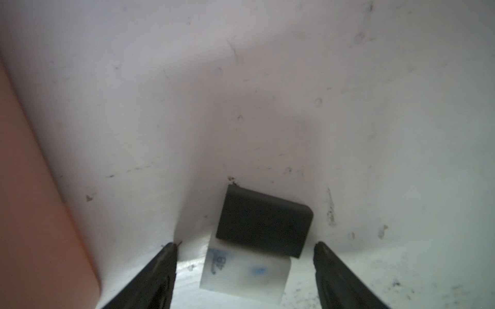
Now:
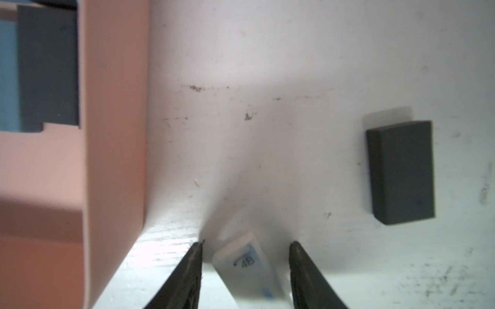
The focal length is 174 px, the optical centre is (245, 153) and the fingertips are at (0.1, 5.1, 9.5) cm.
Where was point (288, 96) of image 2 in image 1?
[121, 172]
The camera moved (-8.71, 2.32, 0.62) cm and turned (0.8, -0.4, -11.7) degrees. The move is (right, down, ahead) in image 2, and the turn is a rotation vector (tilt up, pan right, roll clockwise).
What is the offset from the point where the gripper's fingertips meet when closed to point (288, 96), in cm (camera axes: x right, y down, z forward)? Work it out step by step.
Same point in image 1: (121, 172)
Lens distortion: small
Corrected for the turn = (121, 172) rotated by (-0.8, 0.4, 11.7) degrees = (121, 149)
Shift in x = 121 - 288 = -167 px
Pixels from centre = 121 - 245 = -124 px
Depth = (focal length * move right - pixels from centre * move ahead) / shift = (174 * (-8.71) - (-124) * 0.62) / (-167) = (-1515.54 - (-76.88)) / (-167) = -1438.66 / (-167) = 8.6 cm
Right of the camera ≈ 2.1 cm
Down from the camera ≈ -2.6 cm
From the fingertips = (right, down, depth) - fingertips = (2.1, -2.6, 8.6) - (0.1, 5.1, 9.5) = (2.0, -7.7, -0.9) cm
Between the fingers? no
